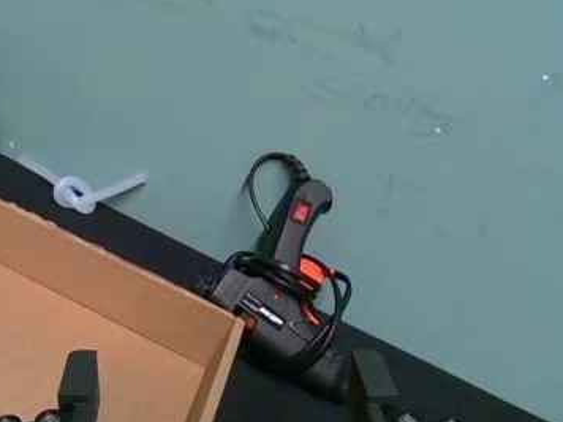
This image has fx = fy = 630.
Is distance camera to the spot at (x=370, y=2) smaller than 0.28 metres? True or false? False.
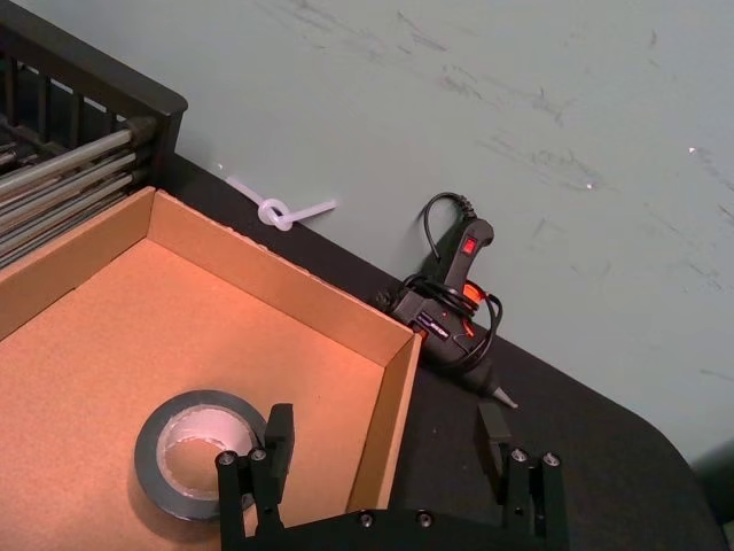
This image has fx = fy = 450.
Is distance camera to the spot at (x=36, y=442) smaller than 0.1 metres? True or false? False.
